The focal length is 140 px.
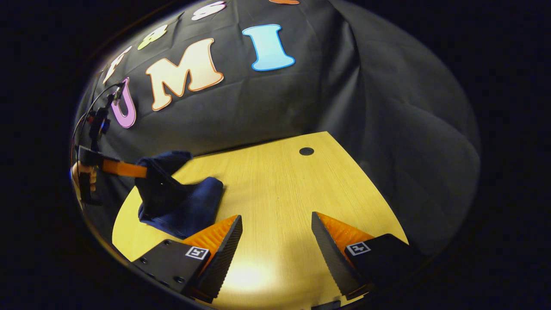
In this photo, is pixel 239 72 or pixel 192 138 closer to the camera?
pixel 239 72

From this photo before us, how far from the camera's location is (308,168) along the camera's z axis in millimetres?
429

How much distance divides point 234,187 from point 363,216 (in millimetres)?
380

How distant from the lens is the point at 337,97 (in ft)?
1.79

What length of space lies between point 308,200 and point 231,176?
28.3 centimetres

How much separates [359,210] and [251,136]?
1.699ft

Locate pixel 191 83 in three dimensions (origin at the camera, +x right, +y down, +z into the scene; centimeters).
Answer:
(-34.8, -34.7, 40.3)

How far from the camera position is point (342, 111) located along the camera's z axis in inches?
22.79

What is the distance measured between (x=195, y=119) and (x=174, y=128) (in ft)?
0.44

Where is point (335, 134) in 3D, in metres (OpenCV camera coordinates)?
(0.295, -0.136, 0.639)

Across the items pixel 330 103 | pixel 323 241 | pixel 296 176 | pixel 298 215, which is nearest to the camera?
pixel 323 241

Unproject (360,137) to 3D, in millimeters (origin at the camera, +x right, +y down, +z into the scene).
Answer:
(475, -137, 671)

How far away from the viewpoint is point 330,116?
586 millimetres

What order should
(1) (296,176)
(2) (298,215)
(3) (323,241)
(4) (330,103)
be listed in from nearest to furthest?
(3) (323,241), (2) (298,215), (1) (296,176), (4) (330,103)

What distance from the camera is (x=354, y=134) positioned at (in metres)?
0.66

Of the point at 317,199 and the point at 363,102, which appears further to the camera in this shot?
the point at 363,102

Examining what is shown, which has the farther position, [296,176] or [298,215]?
[296,176]

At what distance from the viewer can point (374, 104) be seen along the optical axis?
0.53m

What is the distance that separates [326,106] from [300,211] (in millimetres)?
513

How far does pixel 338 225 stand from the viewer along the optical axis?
107 millimetres

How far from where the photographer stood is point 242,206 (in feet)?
1.14

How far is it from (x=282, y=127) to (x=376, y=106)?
51.3 cm

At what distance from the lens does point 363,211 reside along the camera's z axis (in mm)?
257
